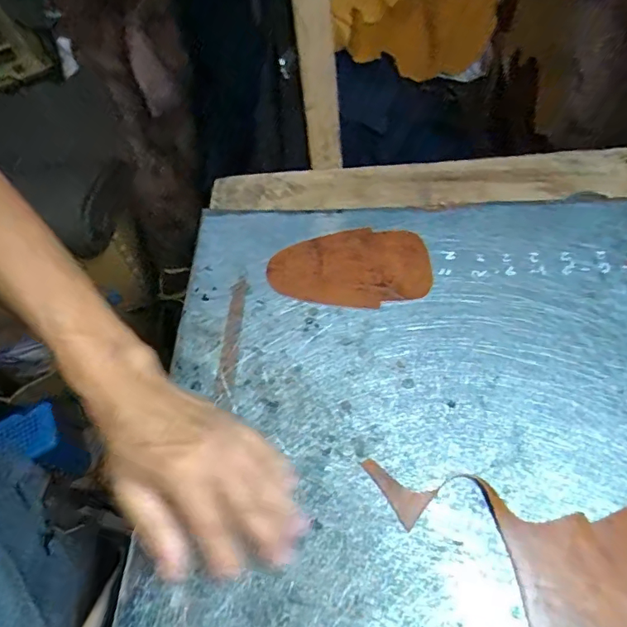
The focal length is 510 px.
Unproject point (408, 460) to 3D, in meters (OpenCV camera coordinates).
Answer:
(0.075, 0.116, 0.398)

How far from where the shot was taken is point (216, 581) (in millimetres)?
354

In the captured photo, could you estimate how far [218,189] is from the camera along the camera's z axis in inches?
24.57

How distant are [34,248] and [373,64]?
1.128 meters

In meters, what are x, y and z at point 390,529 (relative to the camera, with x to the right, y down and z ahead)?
(0.055, 0.157, 0.367)

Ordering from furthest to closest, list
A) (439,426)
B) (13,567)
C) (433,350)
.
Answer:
(433,350)
(439,426)
(13,567)

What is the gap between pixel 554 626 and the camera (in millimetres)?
321

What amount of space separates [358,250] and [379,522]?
27.7cm

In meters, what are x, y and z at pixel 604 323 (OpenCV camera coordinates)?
(0.264, 0.009, 0.459)

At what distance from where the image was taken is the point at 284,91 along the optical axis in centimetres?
57.0

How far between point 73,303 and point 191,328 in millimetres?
156

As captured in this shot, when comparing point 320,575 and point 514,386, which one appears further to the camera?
point 514,386

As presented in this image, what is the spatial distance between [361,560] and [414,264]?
0.277 metres

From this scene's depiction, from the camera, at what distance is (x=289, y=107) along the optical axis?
587 mm

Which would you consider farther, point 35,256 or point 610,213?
point 610,213

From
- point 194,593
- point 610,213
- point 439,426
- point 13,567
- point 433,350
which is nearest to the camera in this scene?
point 13,567

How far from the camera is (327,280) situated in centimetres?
51.9

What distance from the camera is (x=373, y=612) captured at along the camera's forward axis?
335 mm

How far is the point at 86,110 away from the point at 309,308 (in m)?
1.104

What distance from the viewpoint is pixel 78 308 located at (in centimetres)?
34.6

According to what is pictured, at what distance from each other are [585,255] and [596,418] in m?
0.185

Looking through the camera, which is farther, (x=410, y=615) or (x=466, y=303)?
(x=466, y=303)

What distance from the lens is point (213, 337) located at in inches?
19.18
